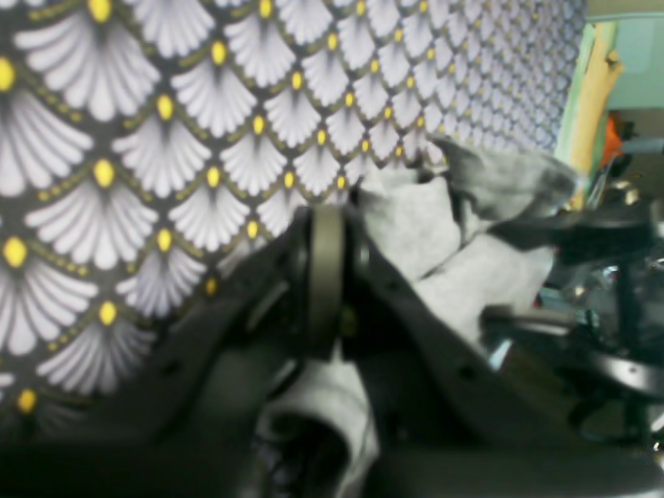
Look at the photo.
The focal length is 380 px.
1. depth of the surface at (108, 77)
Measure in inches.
3.9 in, roughly.
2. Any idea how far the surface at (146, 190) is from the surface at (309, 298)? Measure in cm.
They're about 6.0 cm apart.
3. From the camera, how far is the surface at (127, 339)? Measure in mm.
The depth is 116 mm.
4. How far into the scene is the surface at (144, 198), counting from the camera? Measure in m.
Estimated at 0.112 m.
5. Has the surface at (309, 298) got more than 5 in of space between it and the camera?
No
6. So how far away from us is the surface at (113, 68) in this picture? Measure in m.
Roughly 0.099 m.
